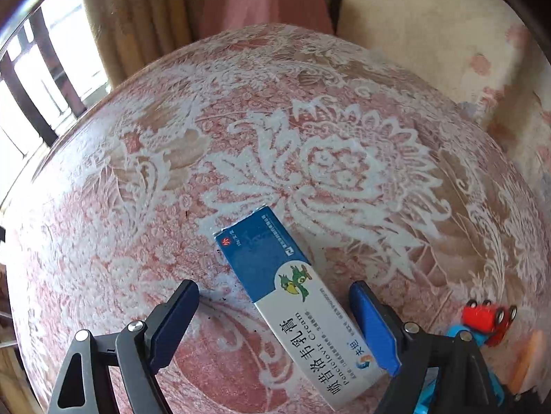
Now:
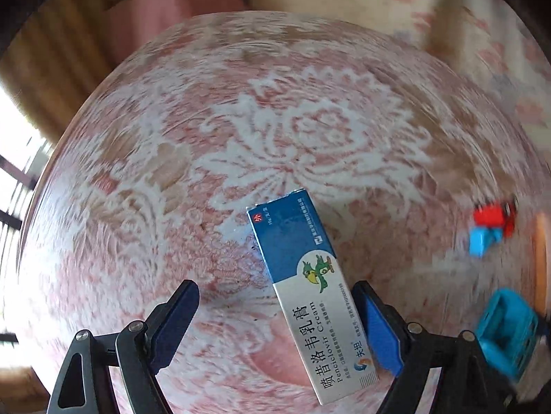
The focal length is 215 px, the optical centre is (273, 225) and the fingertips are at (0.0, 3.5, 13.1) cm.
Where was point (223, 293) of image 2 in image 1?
[175, 278]
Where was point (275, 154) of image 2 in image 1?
[279, 176]
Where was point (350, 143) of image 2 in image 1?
[358, 190]
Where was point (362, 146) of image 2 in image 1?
[370, 198]
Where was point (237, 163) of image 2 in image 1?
[242, 171]
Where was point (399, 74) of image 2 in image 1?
[445, 141]
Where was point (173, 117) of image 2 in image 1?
[211, 109]
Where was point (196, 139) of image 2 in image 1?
[219, 136]
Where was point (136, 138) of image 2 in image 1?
[173, 115]
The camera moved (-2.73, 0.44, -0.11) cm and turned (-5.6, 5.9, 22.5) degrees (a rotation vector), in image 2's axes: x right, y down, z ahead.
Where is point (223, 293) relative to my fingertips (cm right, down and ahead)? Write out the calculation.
In image 1: (175, 278)
Lens distortion: too large to triangulate
Depth ≈ 11.6 cm
Right of the camera ≈ -2.9 cm
Down from the camera ≈ 3.9 cm
From the fingertips = (right, down, depth) - fingertips = (-2.9, 3.9, 11.6) - (0.0, 3.5, 13.1) = (-2.9, 0.4, -1.5) cm
Would closing now pinch that exact spot? maybe
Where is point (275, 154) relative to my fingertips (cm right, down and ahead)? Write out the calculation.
In image 1: (279, 176)
Lens distortion: small
With the camera's turn undone = (279, 176) rotated by (5.6, -5.9, -22.5) degrees = (233, 159)
Parallax in x = 233 - 275 = -42 px
Pixels from centre = 233 - 273 = -40 px
Depth = (focal length × move right - pixels from centre × move ahead) / parallax = (215 × (-2.73) - (-40) × (-0.11)) / (-42) = (-586.95 - 4.4) / (-42) = -591.35 / (-42) = 14.1 cm
Right of the camera = (x - centre x) × depth / focal length = (275 - 273) × 14.1 / 215 = 0.1 cm
Down from the camera = (y - centre y) × depth / focal length = (154 - 225) × 14.1 / 215 = -4.7 cm
From the fingertips = (right, down, depth) - fingertips = (0.1, -4.7, 14.1) - (0.0, 3.5, 13.1) = (0.1, -8.2, 1.0) cm
Would closing now pinch that exact spot? no
